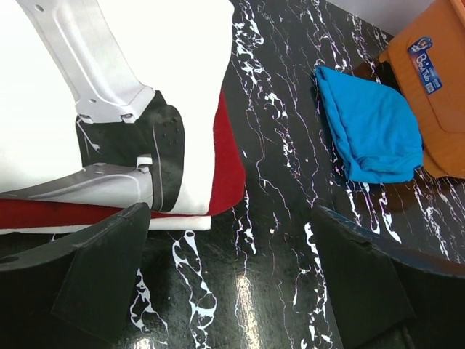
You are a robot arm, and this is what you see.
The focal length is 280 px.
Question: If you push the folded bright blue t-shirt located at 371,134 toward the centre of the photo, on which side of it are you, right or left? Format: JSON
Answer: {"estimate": "right"}

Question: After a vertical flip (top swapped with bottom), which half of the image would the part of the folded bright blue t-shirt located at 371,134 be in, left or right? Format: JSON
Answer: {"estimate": "right"}

